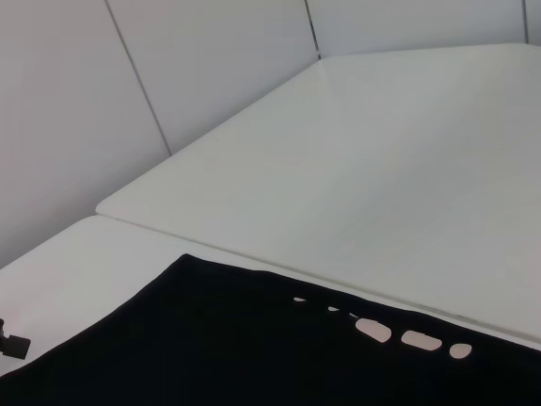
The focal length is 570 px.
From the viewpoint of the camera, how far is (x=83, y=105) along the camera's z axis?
2.727 feet

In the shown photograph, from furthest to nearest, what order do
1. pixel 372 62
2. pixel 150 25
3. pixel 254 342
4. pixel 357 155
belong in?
pixel 372 62 > pixel 150 25 > pixel 357 155 > pixel 254 342

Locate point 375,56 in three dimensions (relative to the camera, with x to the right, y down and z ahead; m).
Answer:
(0.194, -0.269, 1.057)

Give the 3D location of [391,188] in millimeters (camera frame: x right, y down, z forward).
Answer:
(132, -15, 619)

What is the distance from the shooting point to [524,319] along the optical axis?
0.404 metres

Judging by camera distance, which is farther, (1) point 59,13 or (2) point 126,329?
(1) point 59,13

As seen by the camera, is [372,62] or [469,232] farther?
[372,62]

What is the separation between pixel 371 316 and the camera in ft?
1.437

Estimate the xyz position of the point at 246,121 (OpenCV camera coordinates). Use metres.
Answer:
(-0.041, -0.136, 0.957)

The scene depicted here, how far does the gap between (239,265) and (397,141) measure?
10.86 inches

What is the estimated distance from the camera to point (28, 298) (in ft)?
2.131

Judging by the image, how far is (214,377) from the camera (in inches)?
17.17

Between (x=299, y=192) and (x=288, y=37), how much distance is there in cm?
50.6

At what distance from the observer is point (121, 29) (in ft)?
2.790

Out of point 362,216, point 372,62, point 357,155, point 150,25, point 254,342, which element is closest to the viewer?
point 254,342

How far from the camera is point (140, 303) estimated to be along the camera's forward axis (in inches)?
21.82

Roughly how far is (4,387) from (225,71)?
0.648 metres

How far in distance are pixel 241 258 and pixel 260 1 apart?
0.597 meters

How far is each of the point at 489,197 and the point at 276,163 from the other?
0.995 feet

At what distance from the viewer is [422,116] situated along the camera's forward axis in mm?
761

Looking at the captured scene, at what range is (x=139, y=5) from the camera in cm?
86.2

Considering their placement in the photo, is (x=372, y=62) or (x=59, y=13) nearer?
(x=59, y=13)

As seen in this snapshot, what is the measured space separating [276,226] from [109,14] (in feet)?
1.435
